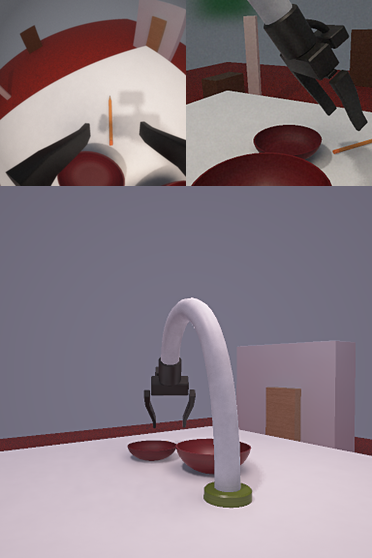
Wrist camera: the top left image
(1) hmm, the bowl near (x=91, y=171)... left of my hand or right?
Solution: Pretty sure it's left.
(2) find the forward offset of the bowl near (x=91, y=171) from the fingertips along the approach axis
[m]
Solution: About 0.007m, forward only.
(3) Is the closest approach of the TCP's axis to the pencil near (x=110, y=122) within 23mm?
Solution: Yep.
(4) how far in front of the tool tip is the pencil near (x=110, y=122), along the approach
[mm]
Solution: It's 71mm.
